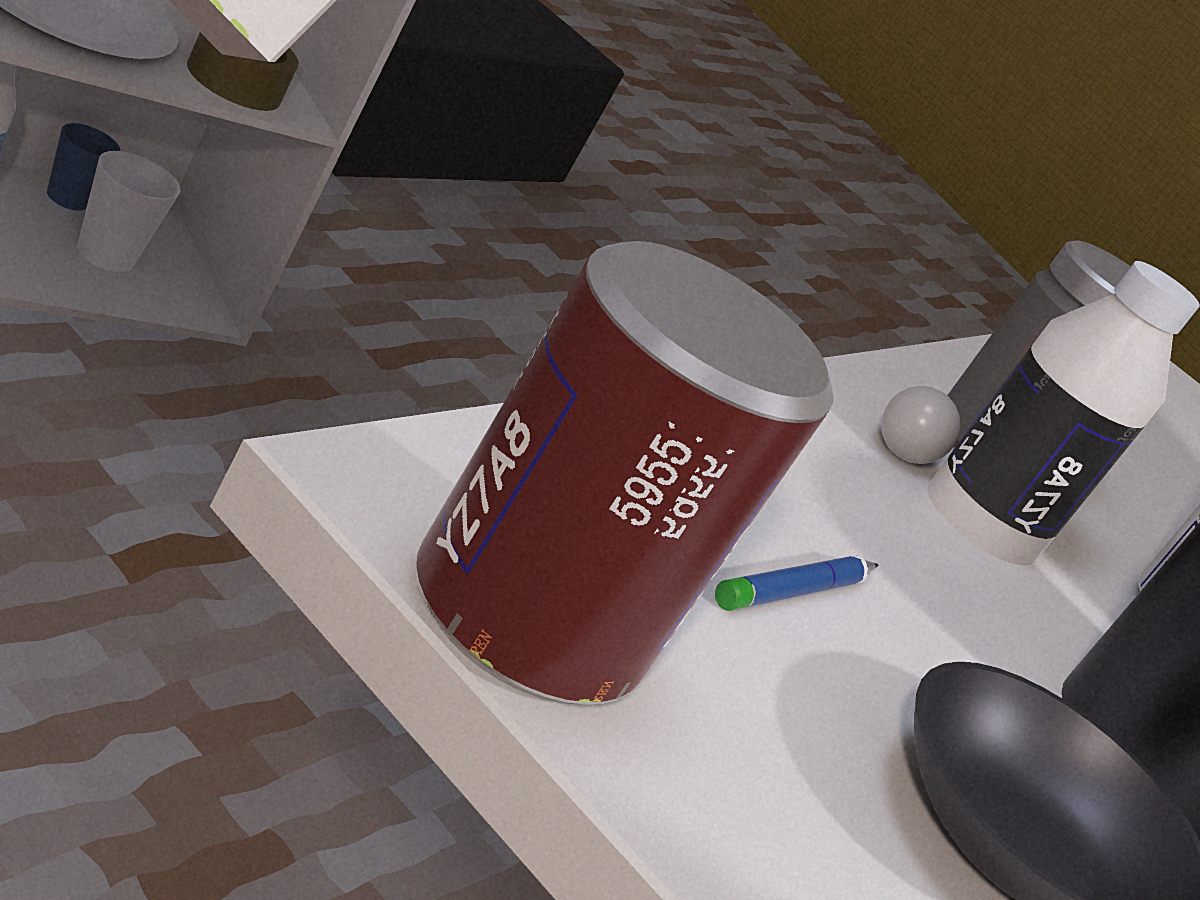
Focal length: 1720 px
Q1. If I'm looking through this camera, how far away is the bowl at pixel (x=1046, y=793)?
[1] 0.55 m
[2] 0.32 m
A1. 1

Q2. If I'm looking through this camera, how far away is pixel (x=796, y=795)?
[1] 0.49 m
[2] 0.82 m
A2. 1

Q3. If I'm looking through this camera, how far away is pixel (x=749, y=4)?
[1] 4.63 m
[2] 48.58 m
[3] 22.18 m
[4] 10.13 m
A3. 1

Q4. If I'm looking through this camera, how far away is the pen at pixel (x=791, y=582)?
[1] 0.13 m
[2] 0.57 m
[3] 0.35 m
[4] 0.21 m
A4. 2

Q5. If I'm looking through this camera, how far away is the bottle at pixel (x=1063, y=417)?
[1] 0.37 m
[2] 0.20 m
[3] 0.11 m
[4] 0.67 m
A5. 4

